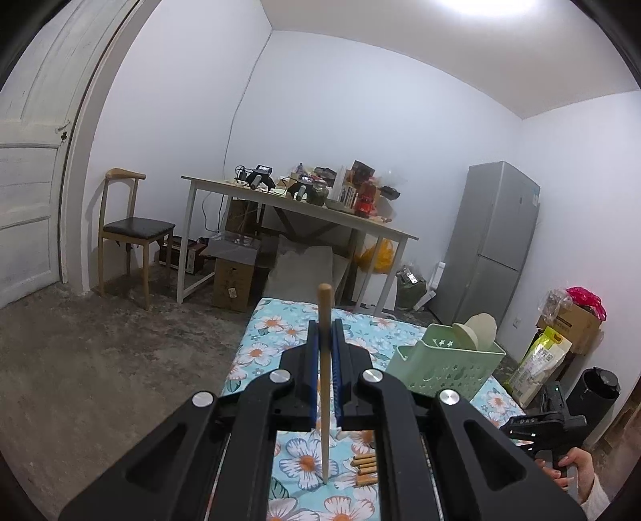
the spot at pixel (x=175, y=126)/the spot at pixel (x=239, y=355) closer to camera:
The spot at pixel (x=239, y=355)
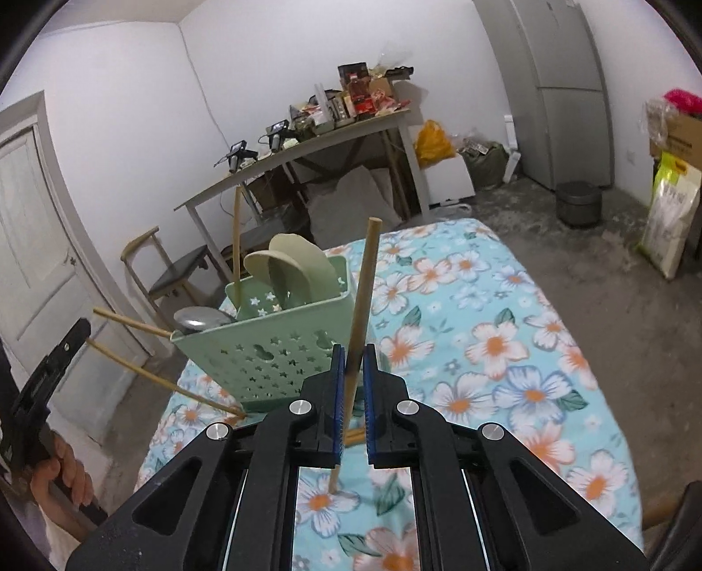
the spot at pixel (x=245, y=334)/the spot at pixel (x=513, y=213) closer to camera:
The spot at pixel (x=245, y=334)
